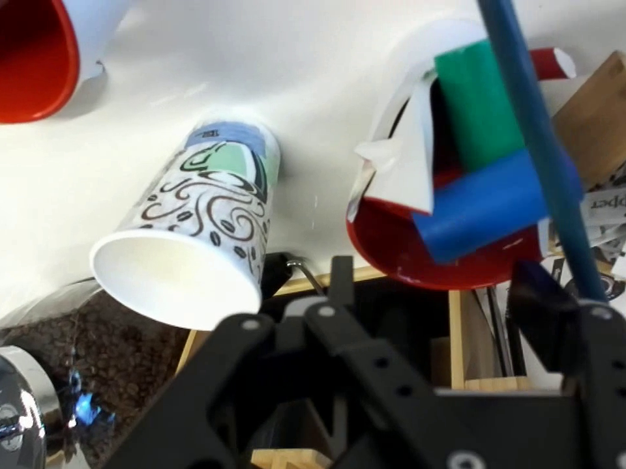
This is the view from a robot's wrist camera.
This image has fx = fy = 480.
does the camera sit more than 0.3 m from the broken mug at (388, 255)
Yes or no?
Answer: No
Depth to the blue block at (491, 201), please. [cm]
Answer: 17.6 cm.
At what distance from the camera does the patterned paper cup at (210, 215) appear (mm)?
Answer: I'd estimate 240 mm.
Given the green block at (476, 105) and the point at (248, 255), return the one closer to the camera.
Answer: It's the green block at (476, 105).
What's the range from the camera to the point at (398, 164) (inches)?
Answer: Looks like 6.8 in.
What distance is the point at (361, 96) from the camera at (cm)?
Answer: Approximately 28.0 cm.
